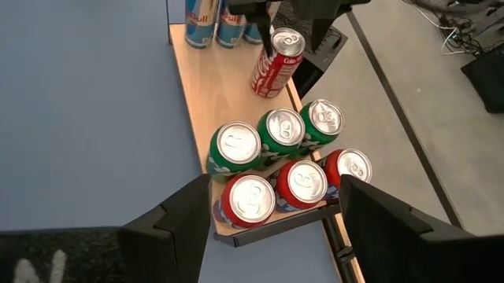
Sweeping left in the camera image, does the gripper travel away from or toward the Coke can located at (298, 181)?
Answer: away from
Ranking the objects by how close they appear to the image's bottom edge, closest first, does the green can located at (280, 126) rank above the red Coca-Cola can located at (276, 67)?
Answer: yes
